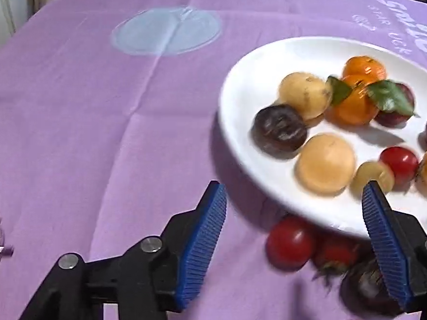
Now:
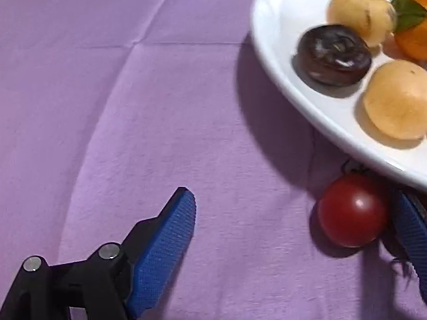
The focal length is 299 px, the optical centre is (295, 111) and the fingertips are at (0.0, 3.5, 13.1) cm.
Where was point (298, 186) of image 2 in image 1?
[253, 223]
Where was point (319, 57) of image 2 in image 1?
[268, 132]
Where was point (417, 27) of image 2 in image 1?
[345, 101]
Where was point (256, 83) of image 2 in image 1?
[225, 148]
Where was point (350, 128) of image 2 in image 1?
[286, 187]
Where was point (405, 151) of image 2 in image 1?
[328, 200]
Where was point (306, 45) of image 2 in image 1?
[259, 122]
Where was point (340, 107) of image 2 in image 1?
[281, 169]
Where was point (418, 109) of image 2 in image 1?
[335, 172]
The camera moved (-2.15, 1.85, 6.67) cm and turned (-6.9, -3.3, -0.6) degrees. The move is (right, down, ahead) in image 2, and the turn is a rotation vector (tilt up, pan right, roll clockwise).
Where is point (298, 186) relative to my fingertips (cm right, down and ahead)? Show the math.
Match in image 1: (253, 223)
Lens distortion: too large to triangulate
Depth ≈ 14.5 cm
Right of the camera = (x - centre x) × depth / focal length = (298 - 295) × 14.5 / 299 = 0.1 cm
Down from the camera = (y - centre y) × depth / focal length = (186 - 111) × 14.5 / 299 = 3.6 cm
From the fingertips = (right, down, depth) - fingertips = (0.1, 3.6, 14.5) - (0.0, 3.5, 13.1) = (0.1, 0.1, 1.4) cm
Between the fingers? maybe
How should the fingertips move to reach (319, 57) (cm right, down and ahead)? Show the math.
Match in image 1: (268, 132)
Lens distortion: small
With the camera's turn undone = (268, 132) rotated by (6.9, 3.3, 0.6) degrees = (285, 96)
Parallax in y = 96 - 57 = 39 px
Pixels from centre = 96 - 111 = -15 px
Depth = (focal length × move down - pixels from centre × move ahead) / parallax = (299 × 1.85 - (-15) × 6.67) / 39 = (553.15 - (-100.05)) / 39 = 653.2 / 39 = 16.7 cm
Right of the camera = (x - centre x) × depth / focal length = (319 - 295) × 16.7 / 299 = 1.3 cm
Down from the camera = (y - centre y) × depth / focal length = (57 - 111) × 16.7 / 299 = -3.0 cm
From the fingertips = (right, down, depth) - fingertips = (1.3, -3.0, 16.7) - (0.0, 3.5, 13.1) = (1.3, -6.5, 3.6) cm
Between the fingers? no
